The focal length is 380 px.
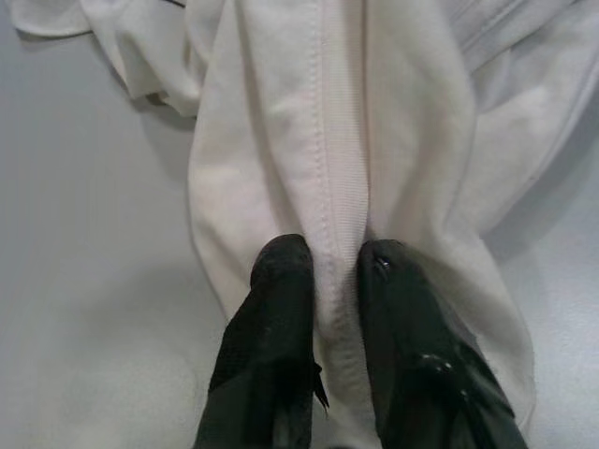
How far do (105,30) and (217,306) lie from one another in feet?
0.449

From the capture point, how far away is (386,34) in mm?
87

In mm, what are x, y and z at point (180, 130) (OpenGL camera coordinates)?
(-54, 42, -166)

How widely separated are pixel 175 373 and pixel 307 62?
0.113m

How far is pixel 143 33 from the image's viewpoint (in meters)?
0.150

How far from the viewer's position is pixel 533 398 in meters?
0.103

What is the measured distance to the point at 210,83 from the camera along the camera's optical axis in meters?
0.122

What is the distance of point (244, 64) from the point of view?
0.111m

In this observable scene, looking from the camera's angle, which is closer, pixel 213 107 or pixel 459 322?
pixel 459 322

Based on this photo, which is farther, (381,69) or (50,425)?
(50,425)

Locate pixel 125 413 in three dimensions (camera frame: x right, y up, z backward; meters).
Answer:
(-0.064, -0.068, -0.137)

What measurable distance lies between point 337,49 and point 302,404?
0.081 m

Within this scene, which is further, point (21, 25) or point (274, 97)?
point (21, 25)

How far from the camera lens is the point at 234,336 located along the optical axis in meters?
0.067

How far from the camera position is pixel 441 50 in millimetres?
83

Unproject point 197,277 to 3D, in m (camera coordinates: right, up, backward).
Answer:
(-0.039, -0.019, -0.141)

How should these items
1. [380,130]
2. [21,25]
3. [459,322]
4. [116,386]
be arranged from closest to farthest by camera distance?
[459,322], [380,130], [116,386], [21,25]

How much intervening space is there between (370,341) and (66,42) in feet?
0.755

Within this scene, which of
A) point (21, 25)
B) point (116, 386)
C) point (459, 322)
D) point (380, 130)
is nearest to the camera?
point (459, 322)

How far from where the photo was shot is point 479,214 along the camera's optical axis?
108 mm

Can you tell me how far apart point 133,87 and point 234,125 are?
7.7 centimetres

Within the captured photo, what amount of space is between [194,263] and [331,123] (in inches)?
3.07

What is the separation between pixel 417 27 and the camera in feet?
0.274
